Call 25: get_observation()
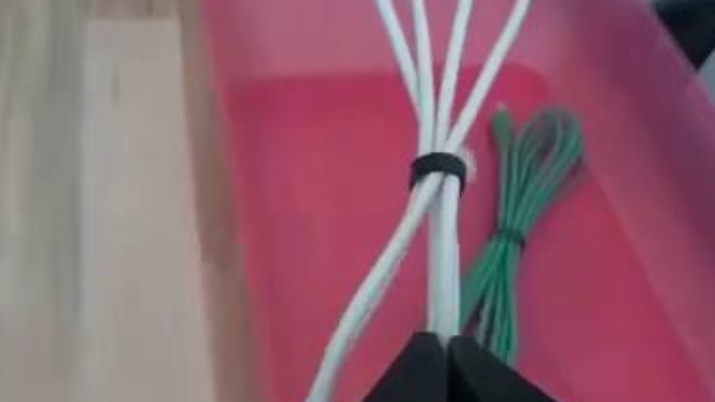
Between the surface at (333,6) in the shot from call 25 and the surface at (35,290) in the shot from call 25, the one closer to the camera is the surface at (35,290) in the shot from call 25.
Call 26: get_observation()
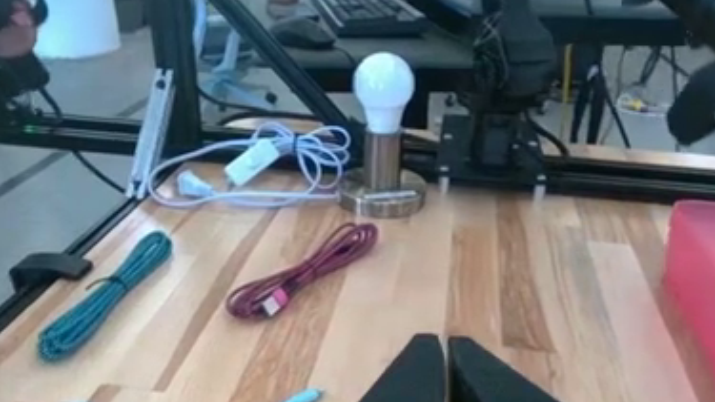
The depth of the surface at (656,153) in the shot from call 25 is 277 mm.
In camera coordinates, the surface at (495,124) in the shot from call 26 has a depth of 686 mm.
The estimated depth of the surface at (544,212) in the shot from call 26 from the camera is 651 mm.
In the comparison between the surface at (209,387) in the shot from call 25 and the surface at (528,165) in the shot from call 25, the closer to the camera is the surface at (209,387) in the shot from call 25.
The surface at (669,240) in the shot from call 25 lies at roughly 266 mm from the camera.
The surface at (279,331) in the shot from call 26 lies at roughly 463 mm from the camera.
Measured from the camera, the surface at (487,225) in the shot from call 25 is 267 mm away.
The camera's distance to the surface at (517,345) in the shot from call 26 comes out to 450 mm.
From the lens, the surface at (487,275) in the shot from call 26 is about 539 mm away.
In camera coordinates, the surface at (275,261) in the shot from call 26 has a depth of 552 mm.
